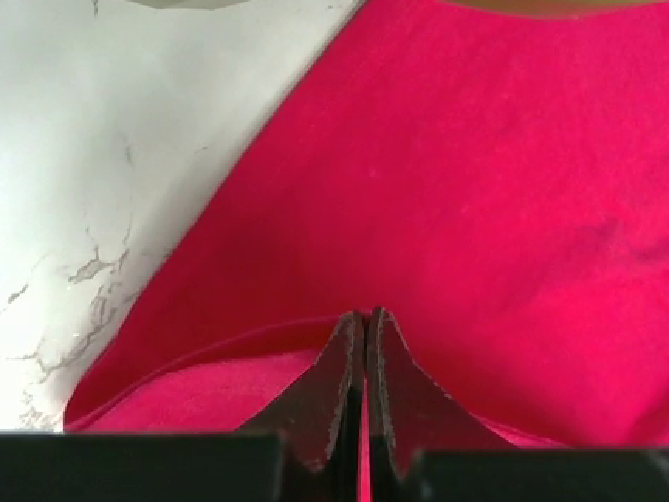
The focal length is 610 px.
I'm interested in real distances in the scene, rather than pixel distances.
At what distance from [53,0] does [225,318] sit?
0.376ft

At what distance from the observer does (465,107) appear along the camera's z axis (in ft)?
0.854

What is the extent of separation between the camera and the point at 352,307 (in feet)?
0.822

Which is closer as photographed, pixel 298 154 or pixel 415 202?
pixel 298 154

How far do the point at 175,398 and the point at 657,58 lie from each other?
298 mm

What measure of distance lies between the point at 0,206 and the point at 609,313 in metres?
0.302

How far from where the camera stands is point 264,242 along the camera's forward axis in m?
0.226

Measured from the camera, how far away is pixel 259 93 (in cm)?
21.7

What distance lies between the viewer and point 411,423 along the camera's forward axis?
8.1cm

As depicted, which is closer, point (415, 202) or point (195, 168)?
point (195, 168)

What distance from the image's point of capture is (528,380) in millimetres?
313

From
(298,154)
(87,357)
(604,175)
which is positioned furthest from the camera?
(604,175)

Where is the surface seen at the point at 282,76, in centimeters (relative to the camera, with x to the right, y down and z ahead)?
(-1.8, -6.2, 22.0)

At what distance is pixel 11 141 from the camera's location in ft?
0.599

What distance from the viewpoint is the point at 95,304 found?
20.2 centimetres

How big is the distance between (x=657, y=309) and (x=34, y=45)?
35.2cm

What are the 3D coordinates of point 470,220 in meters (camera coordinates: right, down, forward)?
(0.062, -0.014, 0.274)
